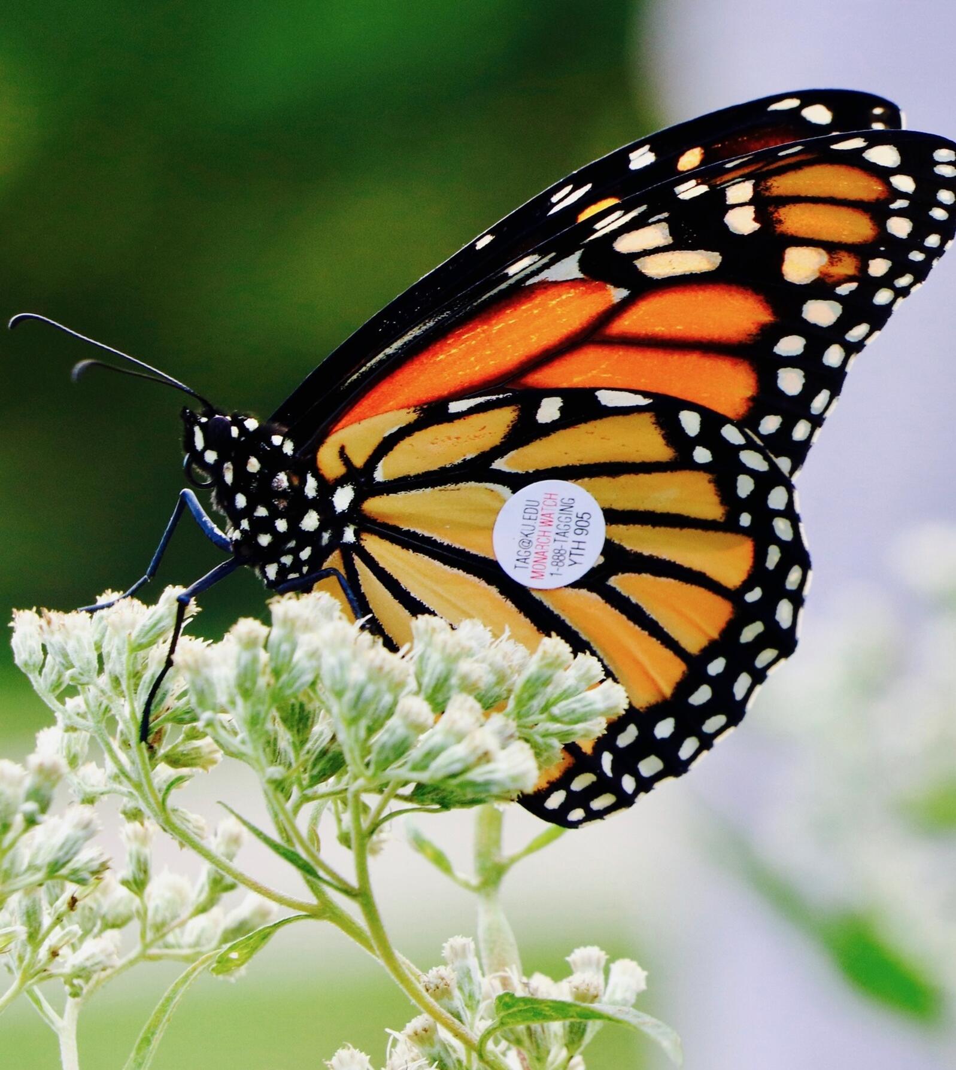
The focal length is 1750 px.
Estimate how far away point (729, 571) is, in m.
0.163
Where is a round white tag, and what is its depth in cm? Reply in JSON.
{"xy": [548, 534], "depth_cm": 14.7}
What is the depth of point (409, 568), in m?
0.162
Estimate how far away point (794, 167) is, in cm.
15.0
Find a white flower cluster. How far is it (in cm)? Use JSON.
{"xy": [317, 700], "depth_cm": 12.3}
